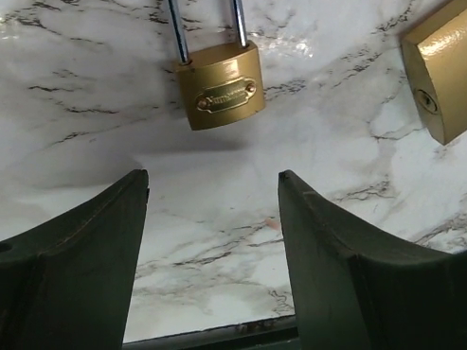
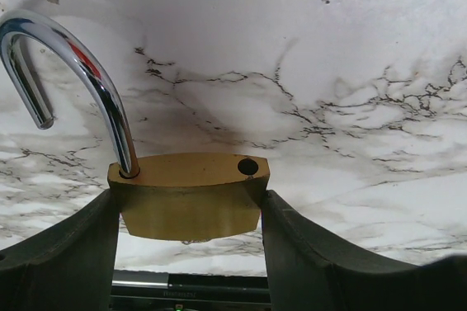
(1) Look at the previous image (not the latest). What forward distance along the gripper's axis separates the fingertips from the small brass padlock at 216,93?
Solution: 1.2 centimeters.
